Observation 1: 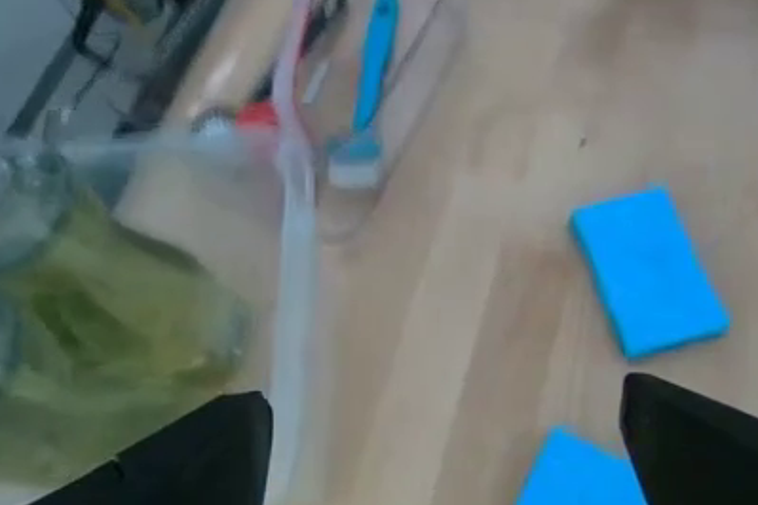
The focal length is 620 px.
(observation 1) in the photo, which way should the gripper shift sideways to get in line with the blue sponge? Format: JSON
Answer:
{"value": "right"}
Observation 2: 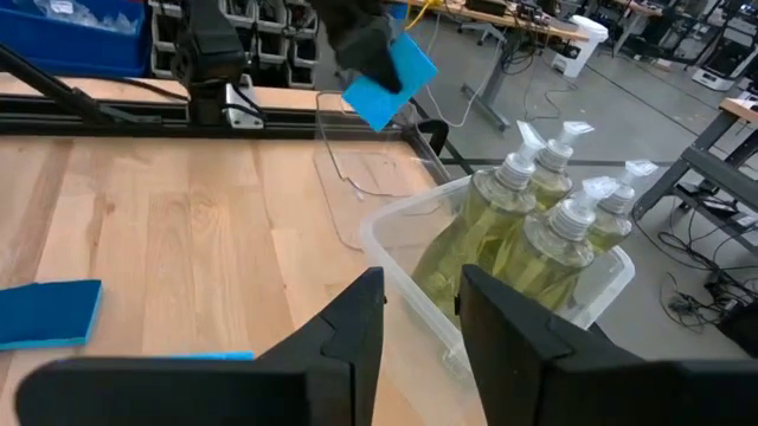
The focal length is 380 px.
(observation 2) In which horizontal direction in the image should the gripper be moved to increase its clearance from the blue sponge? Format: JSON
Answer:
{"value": "right"}
